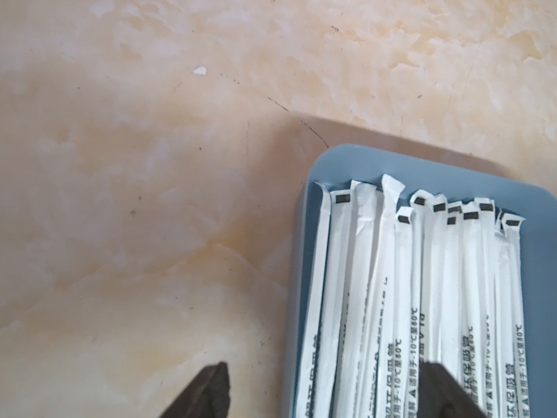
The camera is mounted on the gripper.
On which side, left or right, of the fingers is the storage box at (556, 271)?
A) right
B) left
Answer:
A
How far must you still advance to be level with the storage box at (556, 271)?
A) 21.7 cm
B) 6.1 cm
C) 3.3 cm
D) 11.5 cm
Answer:
D
